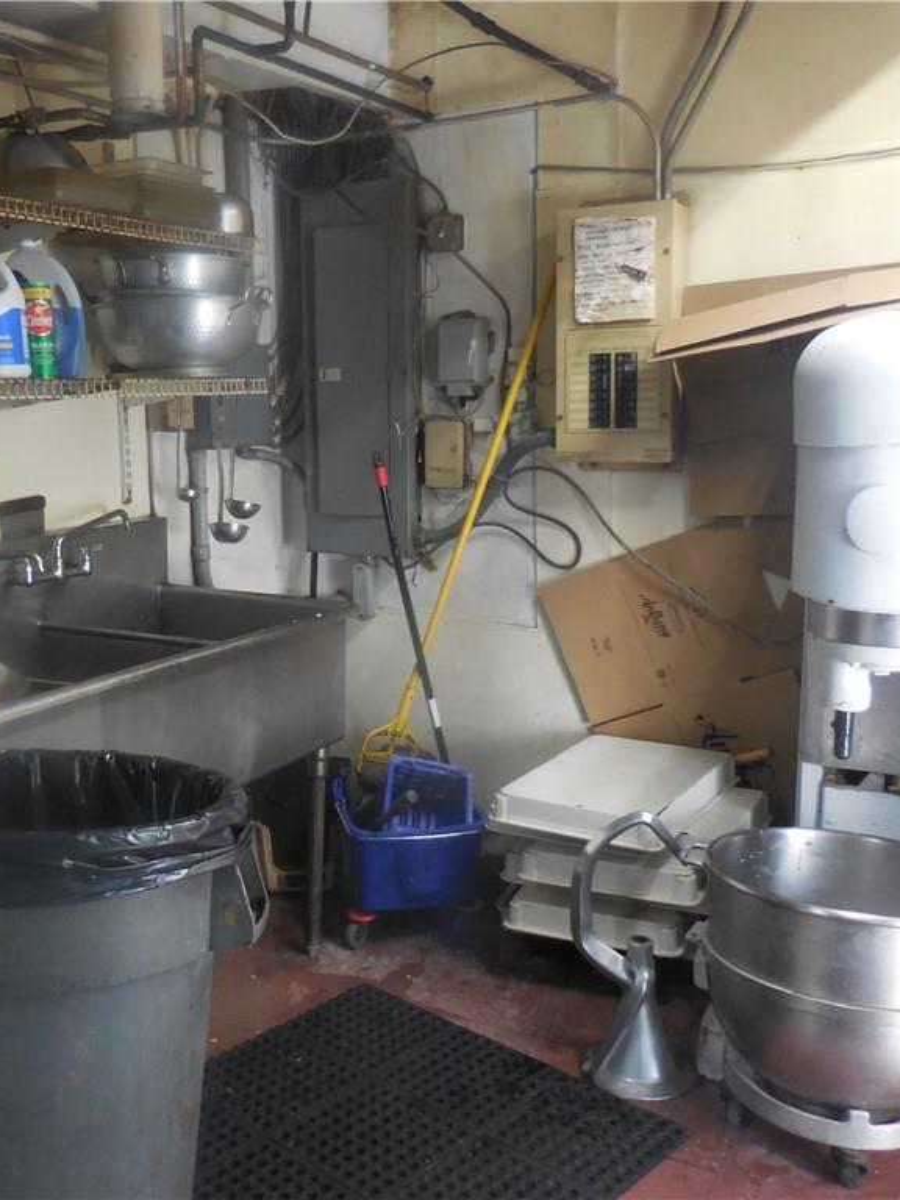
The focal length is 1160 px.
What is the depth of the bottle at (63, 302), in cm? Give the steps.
Edge pixels: (24, 240), (84, 377)
Physical size ≈ 34.6 cm
Size in the image = √((84 - 24)² + (377 - 240)²) = 150 px
Depth = focal length · physical size / size in the image = 1160 · 34.6 / 150 = 267.6 cm
